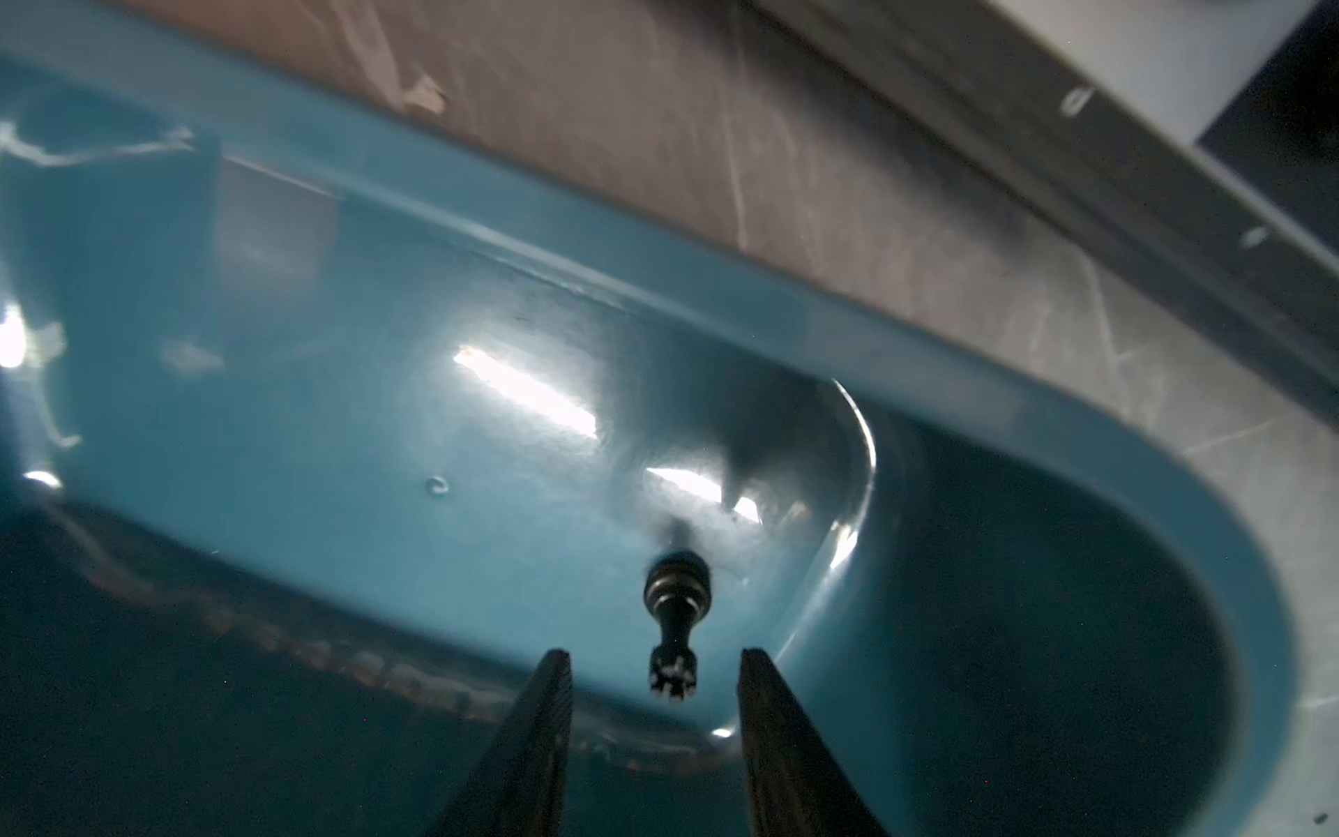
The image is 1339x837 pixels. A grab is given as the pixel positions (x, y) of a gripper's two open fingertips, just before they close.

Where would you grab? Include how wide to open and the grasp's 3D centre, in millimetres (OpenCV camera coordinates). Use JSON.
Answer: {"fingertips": [[616, 606], [741, 601]], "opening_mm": 32, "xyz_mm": [6, 48, 122]}

